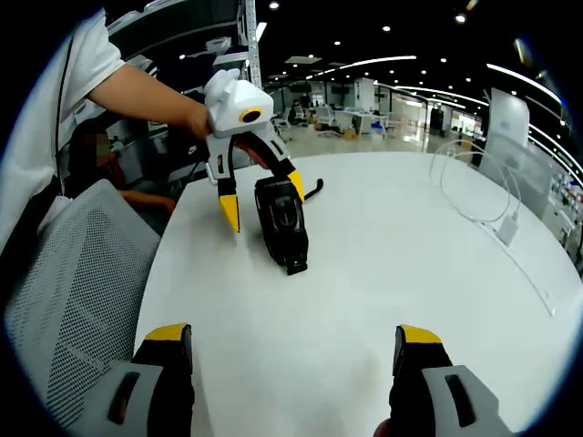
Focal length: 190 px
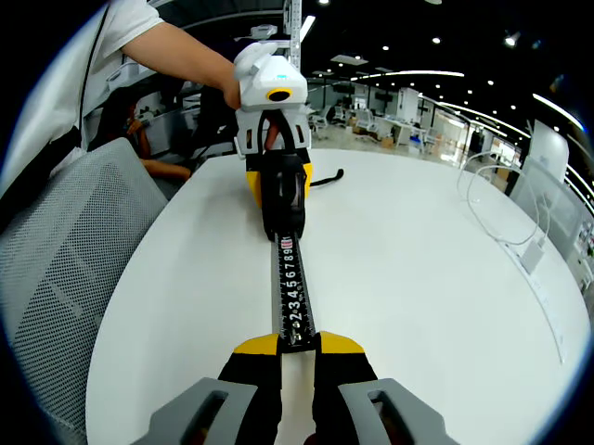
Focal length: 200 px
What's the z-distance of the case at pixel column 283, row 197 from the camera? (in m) Somewhere near 0.191 m.
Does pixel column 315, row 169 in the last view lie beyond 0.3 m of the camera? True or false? true
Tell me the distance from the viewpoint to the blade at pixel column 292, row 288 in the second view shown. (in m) Looks like 0.148 m.
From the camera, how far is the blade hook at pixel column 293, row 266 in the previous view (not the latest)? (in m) It's roughly 0.211 m from the lens.
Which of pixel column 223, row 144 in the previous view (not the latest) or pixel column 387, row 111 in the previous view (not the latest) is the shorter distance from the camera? Pixel column 223, row 144 in the previous view (not the latest) is nearer the lens.
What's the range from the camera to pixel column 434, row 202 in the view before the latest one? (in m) Its depth is about 0.310 m.
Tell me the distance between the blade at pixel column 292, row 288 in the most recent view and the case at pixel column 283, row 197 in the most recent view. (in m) 0.090 m or so.
